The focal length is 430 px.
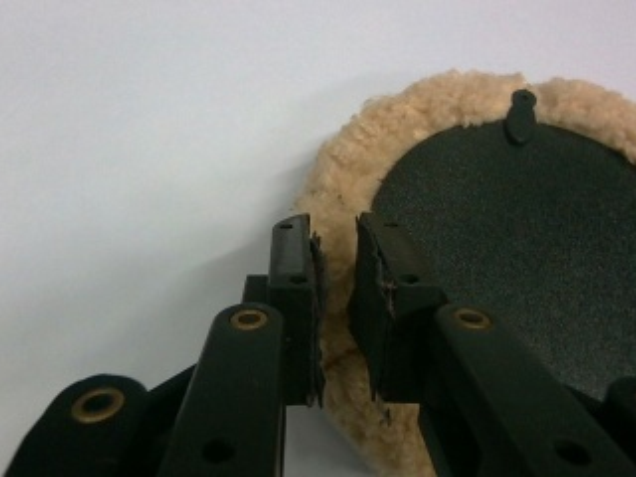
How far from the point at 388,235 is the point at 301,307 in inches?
1.15

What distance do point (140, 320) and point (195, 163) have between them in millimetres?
60

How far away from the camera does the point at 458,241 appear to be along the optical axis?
0.128 m

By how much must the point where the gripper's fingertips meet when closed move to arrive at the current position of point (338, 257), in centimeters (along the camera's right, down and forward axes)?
(0.2, 0.3, 0.6)

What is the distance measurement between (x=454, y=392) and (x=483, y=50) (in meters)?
0.168

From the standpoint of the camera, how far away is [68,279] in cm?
13.4

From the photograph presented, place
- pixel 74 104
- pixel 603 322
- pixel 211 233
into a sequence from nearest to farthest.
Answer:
1. pixel 603 322
2. pixel 211 233
3. pixel 74 104

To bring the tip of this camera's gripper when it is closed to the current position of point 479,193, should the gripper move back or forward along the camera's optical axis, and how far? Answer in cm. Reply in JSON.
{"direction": "forward", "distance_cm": 2.3}

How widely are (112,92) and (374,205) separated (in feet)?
0.388

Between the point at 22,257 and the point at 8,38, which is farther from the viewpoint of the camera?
the point at 8,38

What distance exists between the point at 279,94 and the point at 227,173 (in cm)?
4.2

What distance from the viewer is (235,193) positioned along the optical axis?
15.1 centimetres

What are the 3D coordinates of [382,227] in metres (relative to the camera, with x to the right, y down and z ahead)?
(0.015, -0.002, 0.100)

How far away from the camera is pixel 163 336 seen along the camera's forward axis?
0.419 ft

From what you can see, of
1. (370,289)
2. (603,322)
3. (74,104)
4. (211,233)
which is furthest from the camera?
(74,104)

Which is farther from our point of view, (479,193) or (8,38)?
(8,38)

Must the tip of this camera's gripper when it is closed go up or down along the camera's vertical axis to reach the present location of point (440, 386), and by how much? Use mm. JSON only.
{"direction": "down", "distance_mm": 23}

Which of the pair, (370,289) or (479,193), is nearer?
(370,289)

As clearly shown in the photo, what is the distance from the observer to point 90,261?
0.449 feet

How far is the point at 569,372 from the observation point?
11.1 centimetres

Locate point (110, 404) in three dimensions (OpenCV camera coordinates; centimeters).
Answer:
(-2.9, 2.3, 5.9)

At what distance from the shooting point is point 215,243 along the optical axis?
142 millimetres

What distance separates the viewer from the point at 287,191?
0.500ft

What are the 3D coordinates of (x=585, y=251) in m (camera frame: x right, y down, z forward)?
(0.077, 0.004, 0.129)

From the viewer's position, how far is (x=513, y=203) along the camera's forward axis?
0.135 meters

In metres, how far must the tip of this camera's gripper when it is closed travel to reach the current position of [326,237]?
0.008

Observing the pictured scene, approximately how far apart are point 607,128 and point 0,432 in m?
0.205
